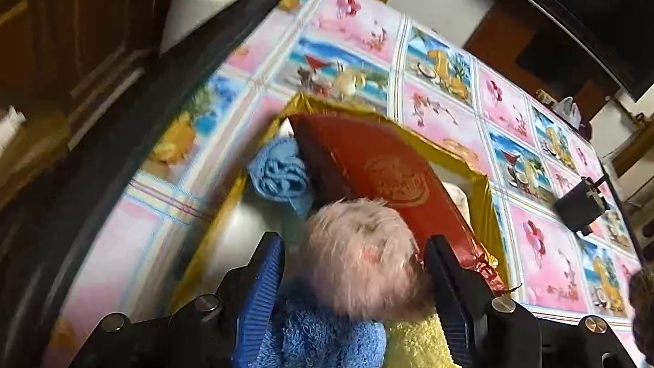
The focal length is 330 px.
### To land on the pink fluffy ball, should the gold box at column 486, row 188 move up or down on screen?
down

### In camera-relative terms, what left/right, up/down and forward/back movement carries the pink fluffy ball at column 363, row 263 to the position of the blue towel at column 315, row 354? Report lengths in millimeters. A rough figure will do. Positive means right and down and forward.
(-17, 35, -2)

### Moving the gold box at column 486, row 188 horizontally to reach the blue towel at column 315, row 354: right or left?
left

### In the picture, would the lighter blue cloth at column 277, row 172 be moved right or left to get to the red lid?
right

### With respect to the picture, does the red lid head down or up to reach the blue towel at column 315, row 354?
down

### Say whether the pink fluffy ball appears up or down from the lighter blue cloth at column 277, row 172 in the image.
down

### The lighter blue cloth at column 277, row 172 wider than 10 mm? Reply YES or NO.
YES

